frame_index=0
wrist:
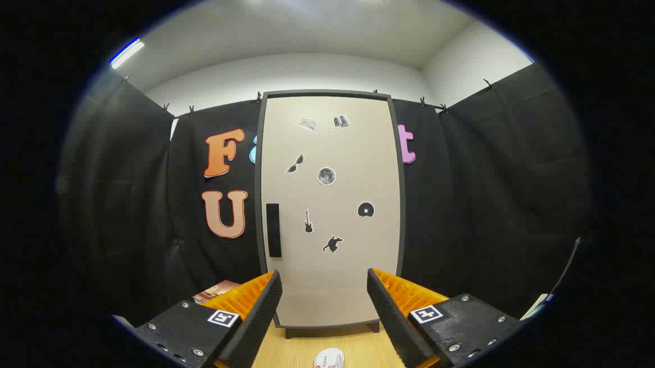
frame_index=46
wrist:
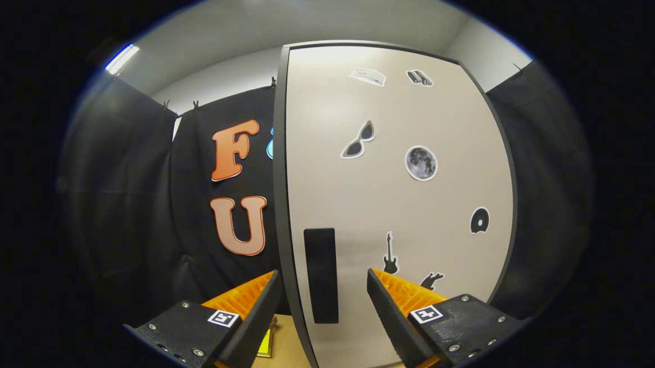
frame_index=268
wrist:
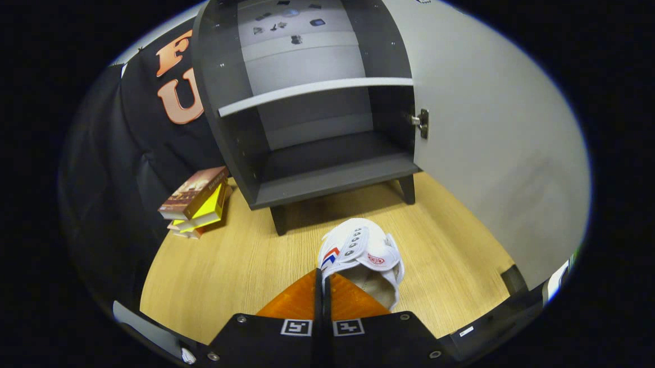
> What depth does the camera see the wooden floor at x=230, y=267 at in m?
0.344 m
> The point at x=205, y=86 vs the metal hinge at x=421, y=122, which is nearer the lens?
the point at x=205, y=86
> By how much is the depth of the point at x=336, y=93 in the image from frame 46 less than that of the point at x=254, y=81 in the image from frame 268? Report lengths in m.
0.187 m
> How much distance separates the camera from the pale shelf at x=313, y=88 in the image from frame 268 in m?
0.235 m
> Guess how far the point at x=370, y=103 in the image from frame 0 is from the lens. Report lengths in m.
0.474 m
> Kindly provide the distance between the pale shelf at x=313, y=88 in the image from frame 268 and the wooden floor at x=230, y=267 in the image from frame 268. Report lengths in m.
0.449 m
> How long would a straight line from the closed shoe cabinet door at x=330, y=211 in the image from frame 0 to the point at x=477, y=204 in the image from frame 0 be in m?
0.888 m
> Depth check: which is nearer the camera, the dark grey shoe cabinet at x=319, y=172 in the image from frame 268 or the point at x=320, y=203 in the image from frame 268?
the dark grey shoe cabinet at x=319, y=172 in the image from frame 268
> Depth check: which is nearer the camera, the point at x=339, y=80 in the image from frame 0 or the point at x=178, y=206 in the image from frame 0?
the point at x=178, y=206 in the image from frame 0
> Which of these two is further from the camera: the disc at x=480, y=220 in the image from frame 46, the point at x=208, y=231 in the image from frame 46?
the point at x=208, y=231 in the image from frame 46
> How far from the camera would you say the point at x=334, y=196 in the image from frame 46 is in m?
0.215 m
